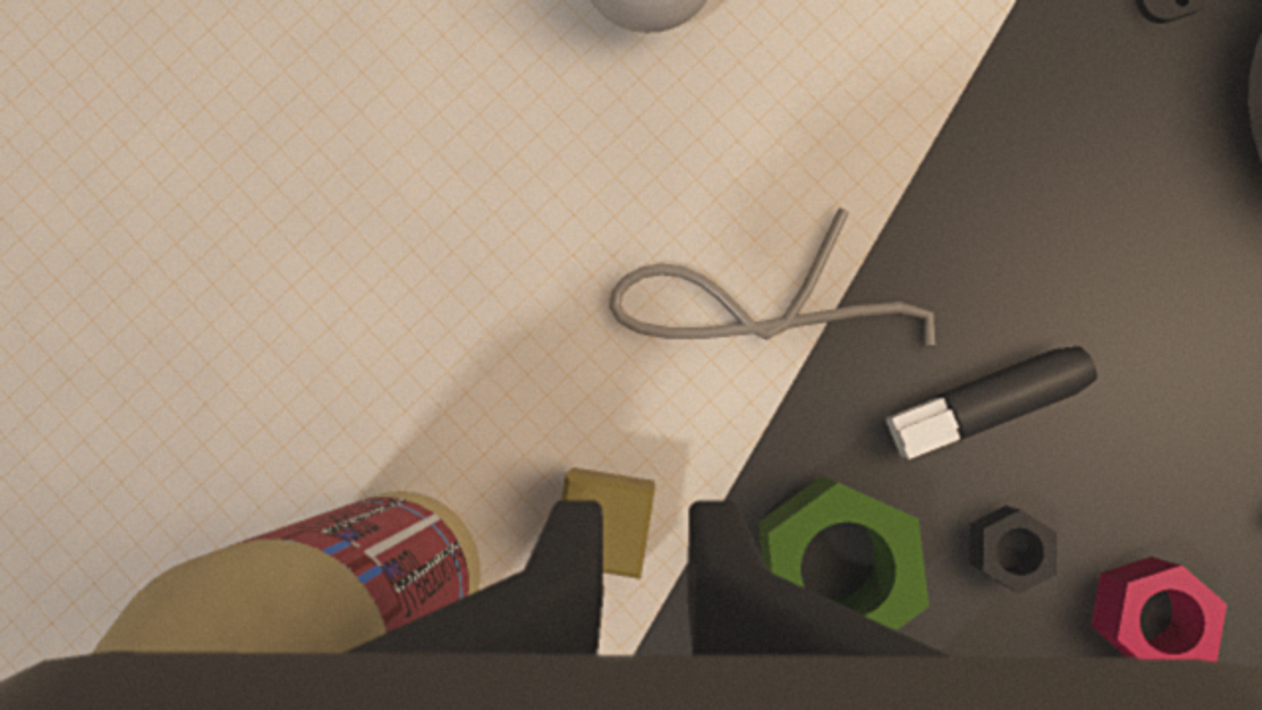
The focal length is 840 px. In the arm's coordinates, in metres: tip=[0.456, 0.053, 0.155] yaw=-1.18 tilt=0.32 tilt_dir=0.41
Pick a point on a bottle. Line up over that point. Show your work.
Bottle: pixel (308, 582)
Where the gripper would land: (647, 489)
Offset right in the picture ≈ -0.057 m
Offset up in the picture ≈ -0.008 m
Picture right, in the arm's axes = (cos(yaw), sin(yaw)) = (cos(-1.18), sin(-1.18)) = (0.381, -0.925)
Picture up, in the arm's axes = (-sin(yaw), cos(yaw)) = (0.925, 0.381)
Move = offset right · picture right + offset up · picture up = -0.057 · (0.381, -0.925) + (-0.008) · (0.925, 0.381) = (-0.029, 0.050) m
New position = tip + move = (0.456, 0.053) + (-0.029, 0.050) = (0.427, 0.103) m
Length of the move = √((-0.029)² + 0.050²) = 0.058 m
Lined up before the move (within 0.02 m)? 0.058 ≥ 0.02, so no
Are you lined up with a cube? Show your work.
Cube: pixel (620, 515)
Where the gripper would land: (647, 489)
Offset right in the picture ≈ -0.007 m
Offset up in the picture ≈ -0.007 m
Picture right, in the arm's axes = (cos(yaw), sin(yaw)) = (cos(-1.18), sin(-1.18)) = (0.381, -0.925)
Picture up, in the arm's axes = (-sin(yaw), cos(yaw)) = (0.925, 0.381)
Move = offset right · picture right + offset up · picture up = -0.007 · (0.381, -0.925) + (-0.007) · (0.925, 0.381) = (-0.009, 0.004) m
New position = tip + move = (0.456, 0.053) + (-0.009, 0.004) = (0.447, 0.057) m
Length of the move = √((-0.009)² + 0.004²) = 0.010 m
Lined up (within 0.02 m)? 0.010 < 0.02, so yes
